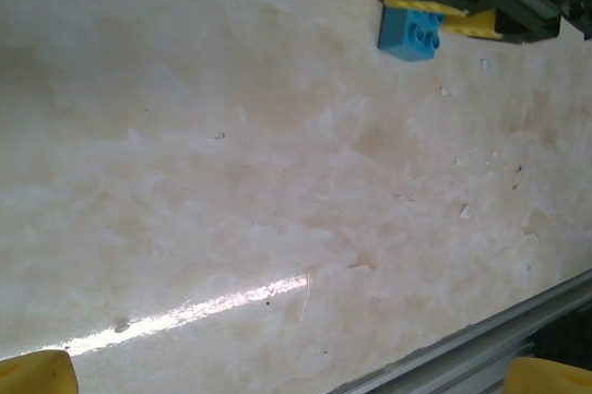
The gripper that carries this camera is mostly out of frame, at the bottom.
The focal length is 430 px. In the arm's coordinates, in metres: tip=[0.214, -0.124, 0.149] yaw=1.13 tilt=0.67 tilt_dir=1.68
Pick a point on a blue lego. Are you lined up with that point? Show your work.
Blue lego: at (412, 33)
Where the gripper would land if lowered straight down: (131, 260)
Error right in the image ≈ 0.158 m
Error up in the image ≈ 0.124 m
Image right, in the arm's axes = (cos(yaw), sin(yaw)) = (cos(1.13), sin(1.13)) = (0.427, 0.904)
Image up, in the arm's axes = (-sin(yaw), cos(yaw)) = (-0.904, 0.427)
Move = error right × image right + error up × image up = 0.158 × (0.427, 0.904) + 0.124 × (-0.904, 0.427) = (-0.045, 0.196) m
Target = tip + move = (0.214, -0.124) + (-0.045, 0.196) = (0.169, 0.072) m
Length of the move = √((-0.045)² + 0.196²) = 0.201 m
Lined up (within 0.02 m)? 0.201 ≥ 0.02, so no
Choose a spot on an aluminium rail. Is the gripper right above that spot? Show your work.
Aluminium rail: at (425, 391)
Where the gripper would land if lowered straight down: (131, 260)
Error right in the image ≈ 0.230 m
Error up in the image ≈ -0.138 m
Image right, in the arm's axes = (cos(yaw), sin(yaw)) = (cos(1.13), sin(1.13)) = (0.427, 0.904)
Image up, in the arm's axes = (-sin(yaw), cos(yaw)) = (-0.904, 0.427)
Move = error right × image right + error up × image up = 0.230 × (0.427, 0.904) + (-0.138) × (-0.904, 0.427) = (0.223, 0.149) m
Target = tip + move = (0.214, -0.124) + (0.223, 0.149) = (0.437, 0.025) m
Length of the move = √(0.223² + 0.149²) = 0.268 m
Lined up (within 0.02 m)? 0.268 ≥ 0.02, so no
